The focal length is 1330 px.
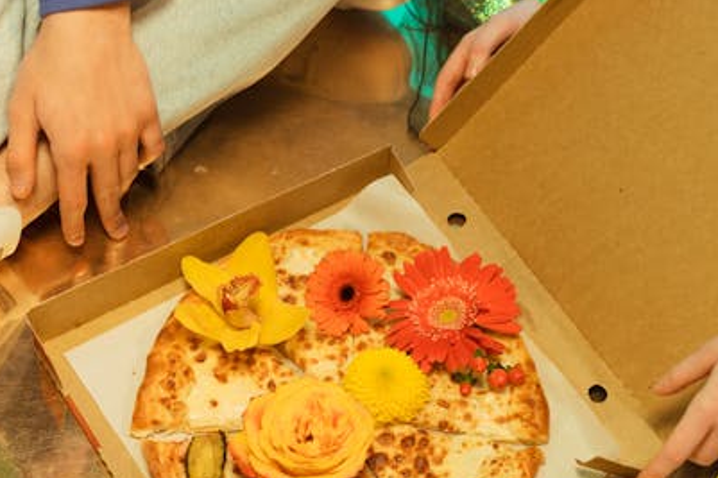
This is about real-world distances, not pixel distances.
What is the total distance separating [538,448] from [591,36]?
0.31 metres

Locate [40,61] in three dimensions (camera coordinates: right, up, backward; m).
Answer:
(-0.24, 0.13, -0.98)

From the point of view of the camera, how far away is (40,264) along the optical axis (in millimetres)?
1107

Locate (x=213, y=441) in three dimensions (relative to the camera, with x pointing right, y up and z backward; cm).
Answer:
(-10, -14, -94)

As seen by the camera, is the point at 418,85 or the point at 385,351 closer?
the point at 385,351

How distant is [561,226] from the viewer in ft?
3.37

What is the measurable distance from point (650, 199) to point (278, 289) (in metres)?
0.29

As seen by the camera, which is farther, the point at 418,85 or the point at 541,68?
the point at 418,85

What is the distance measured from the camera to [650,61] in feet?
3.28

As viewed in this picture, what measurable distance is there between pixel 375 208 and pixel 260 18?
0.60 feet

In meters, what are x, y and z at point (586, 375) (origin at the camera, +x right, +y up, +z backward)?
(0.17, -0.10, -1.00)

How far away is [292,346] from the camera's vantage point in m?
0.99

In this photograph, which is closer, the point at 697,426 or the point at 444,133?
the point at 697,426

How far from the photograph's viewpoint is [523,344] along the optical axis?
101 cm

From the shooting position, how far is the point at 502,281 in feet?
3.30

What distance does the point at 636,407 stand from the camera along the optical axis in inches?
38.6

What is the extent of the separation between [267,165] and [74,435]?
31 centimetres

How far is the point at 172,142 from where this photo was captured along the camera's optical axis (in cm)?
115

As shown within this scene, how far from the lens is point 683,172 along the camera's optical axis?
3.22 ft

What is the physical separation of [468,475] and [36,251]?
1.37 feet

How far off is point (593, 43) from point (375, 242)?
0.23 m
